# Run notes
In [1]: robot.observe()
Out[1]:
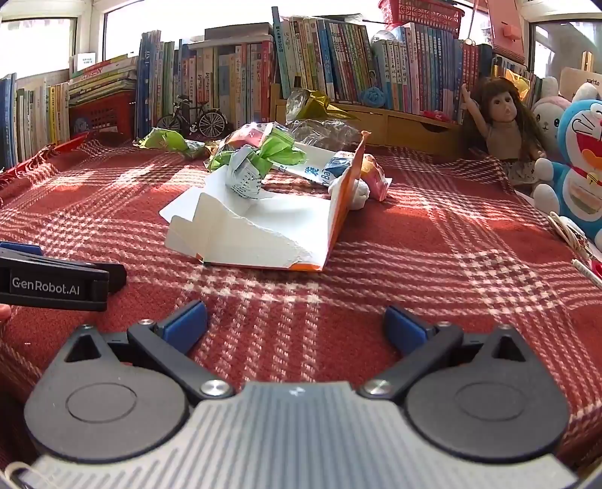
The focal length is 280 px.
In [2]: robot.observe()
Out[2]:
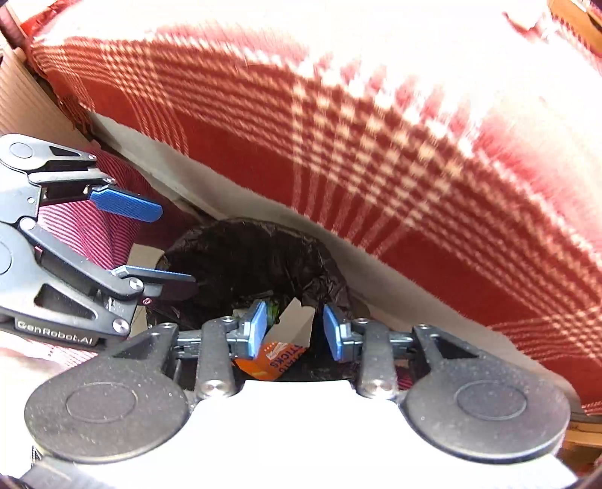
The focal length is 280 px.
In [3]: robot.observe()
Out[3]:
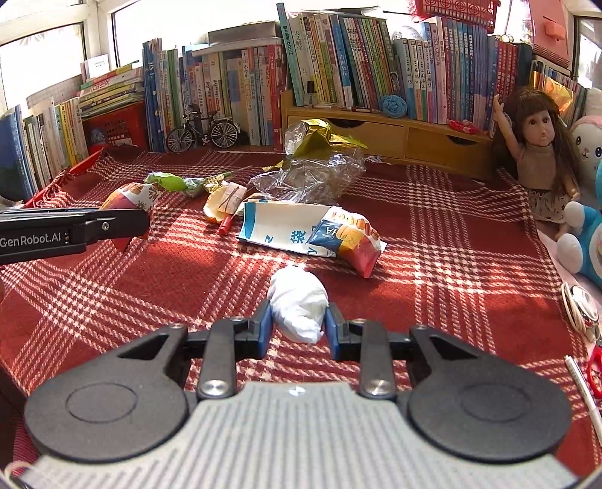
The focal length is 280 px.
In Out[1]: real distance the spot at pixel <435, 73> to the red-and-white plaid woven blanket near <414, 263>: 573 millimeters
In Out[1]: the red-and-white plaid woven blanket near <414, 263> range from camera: 201 millimeters
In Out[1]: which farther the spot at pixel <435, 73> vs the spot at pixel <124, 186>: the spot at pixel <435, 73>
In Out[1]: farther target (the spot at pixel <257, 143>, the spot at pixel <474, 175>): the spot at pixel <474, 175>
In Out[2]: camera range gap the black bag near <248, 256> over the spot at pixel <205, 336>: 351 millimeters
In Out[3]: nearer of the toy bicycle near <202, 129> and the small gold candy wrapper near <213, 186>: the small gold candy wrapper
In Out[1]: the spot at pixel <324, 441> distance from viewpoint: 42 millimeters
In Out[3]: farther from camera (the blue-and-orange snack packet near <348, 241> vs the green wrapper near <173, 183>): the green wrapper
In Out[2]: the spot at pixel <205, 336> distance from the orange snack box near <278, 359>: 369 millimeters
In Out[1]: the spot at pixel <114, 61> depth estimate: 504 millimeters
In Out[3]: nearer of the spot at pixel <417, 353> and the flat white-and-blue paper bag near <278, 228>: the spot at pixel <417, 353>
